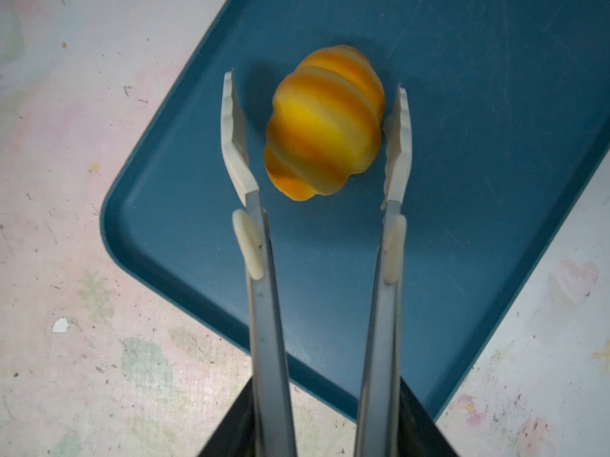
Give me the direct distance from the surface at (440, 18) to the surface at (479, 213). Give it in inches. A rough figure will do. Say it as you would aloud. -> five inches
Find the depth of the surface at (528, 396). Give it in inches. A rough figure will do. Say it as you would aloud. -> eight inches
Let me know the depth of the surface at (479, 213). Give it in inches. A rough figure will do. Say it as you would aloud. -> seven inches
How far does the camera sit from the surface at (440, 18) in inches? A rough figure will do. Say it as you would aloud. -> seven inches
